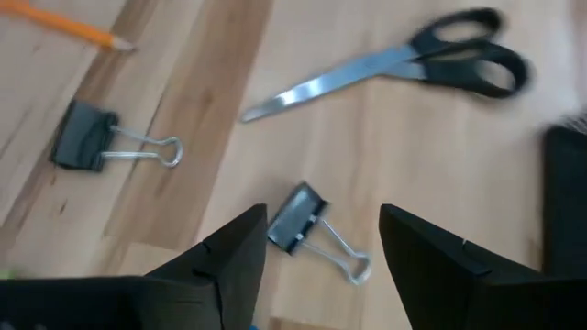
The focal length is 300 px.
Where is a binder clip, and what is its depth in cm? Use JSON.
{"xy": [300, 214], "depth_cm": 15.1}
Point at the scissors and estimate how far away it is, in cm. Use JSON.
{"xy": [408, 60], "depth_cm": 19.5}
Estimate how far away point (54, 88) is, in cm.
16.1
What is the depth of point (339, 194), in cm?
16.3
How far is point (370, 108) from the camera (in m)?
0.183
